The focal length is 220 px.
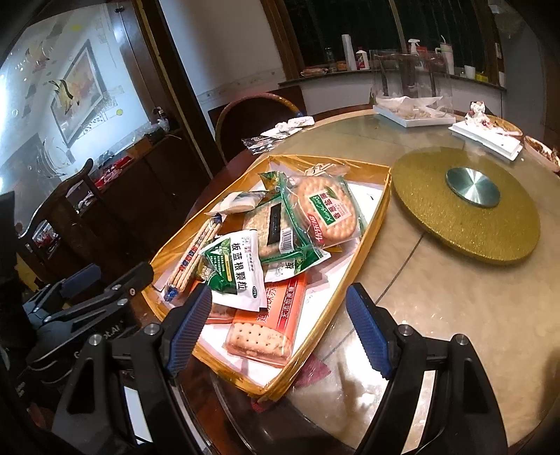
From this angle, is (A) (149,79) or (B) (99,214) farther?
(A) (149,79)

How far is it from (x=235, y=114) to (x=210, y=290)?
68.96 inches

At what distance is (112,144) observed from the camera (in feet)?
2.984

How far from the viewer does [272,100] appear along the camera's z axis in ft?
4.592

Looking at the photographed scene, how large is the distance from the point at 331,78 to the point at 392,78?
0.446 meters

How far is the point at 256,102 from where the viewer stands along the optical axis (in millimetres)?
1437

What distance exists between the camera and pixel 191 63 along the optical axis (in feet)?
4.096

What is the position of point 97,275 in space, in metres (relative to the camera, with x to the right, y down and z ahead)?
(-0.192, 0.047, 0.165)

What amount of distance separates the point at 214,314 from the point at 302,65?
5.558ft

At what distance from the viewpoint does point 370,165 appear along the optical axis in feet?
0.939

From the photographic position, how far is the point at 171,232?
3.716 feet

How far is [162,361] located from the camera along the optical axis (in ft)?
0.198

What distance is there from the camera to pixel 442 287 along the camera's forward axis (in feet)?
0.647

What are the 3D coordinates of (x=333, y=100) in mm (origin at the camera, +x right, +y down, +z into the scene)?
(401, -951, 1333)

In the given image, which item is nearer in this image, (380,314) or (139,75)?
(380,314)

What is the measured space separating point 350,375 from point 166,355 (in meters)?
0.181

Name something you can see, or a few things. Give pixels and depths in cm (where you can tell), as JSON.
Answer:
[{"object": "round cracker pack", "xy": [327, 208], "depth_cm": 20.7}, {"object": "round glass-topped table", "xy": [472, 315]}, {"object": "orange cracker pack", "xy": [270, 324], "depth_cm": 17.5}, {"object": "green-and-white pouch", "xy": [236, 268], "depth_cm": 18.9}, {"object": "gold-rimmed tray", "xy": [376, 214], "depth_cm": 21.4}, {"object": "gold lazy-Susan disc", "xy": [465, 203]}]

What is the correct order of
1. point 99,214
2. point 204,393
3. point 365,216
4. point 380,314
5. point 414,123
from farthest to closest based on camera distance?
point 99,214 > point 414,123 > point 365,216 > point 204,393 > point 380,314
